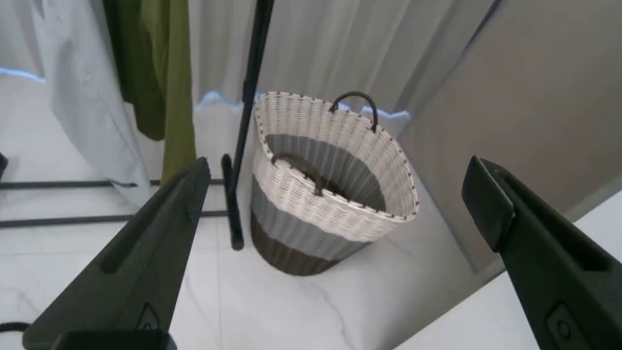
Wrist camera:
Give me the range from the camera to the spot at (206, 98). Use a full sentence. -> The z-distance from the camera to the spot at (206, 98) is 1.55 m.
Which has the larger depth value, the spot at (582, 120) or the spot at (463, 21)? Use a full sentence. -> Measured from the camera, the farther of the spot at (582, 120) and the spot at (463, 21) is the spot at (463, 21).
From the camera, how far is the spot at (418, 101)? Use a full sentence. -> The photo places the spot at (418, 101) at a depth of 1.89 m.
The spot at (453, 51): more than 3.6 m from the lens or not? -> no
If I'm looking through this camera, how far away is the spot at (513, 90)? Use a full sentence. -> The photo places the spot at (513, 90) at a depth of 1.27 m.
